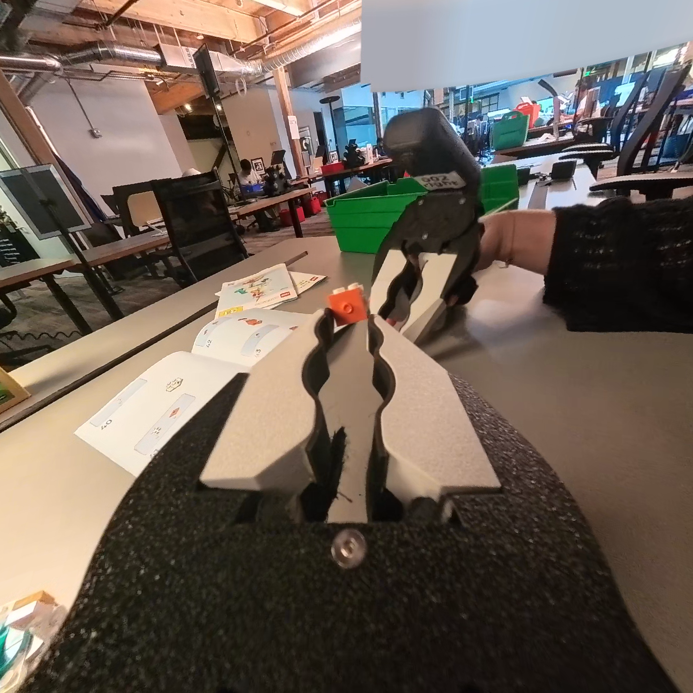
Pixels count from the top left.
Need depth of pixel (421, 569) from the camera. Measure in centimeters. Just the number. 4.7
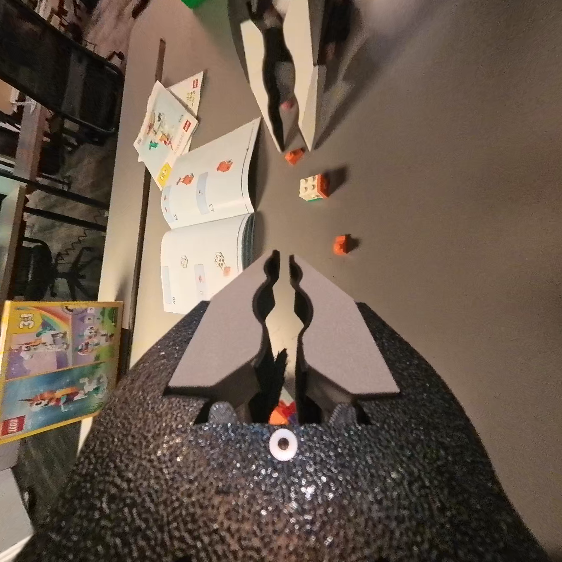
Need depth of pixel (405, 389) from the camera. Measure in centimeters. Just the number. 6.4
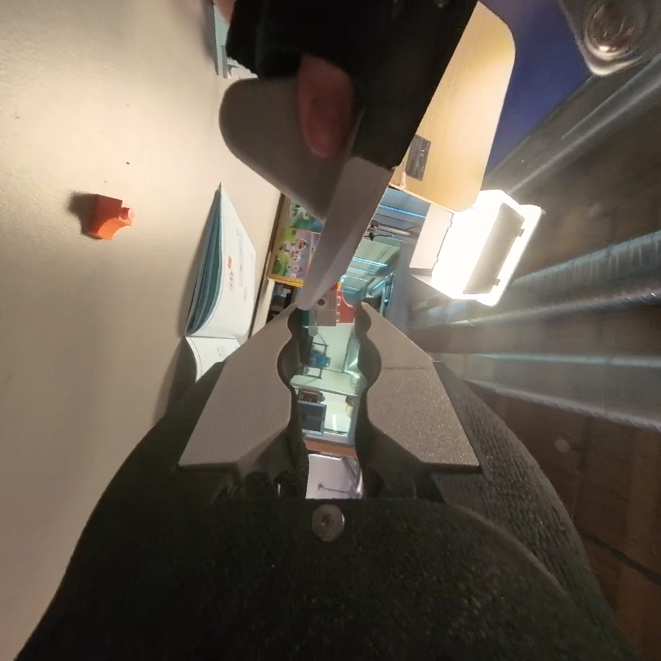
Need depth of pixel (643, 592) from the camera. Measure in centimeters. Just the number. 171.4
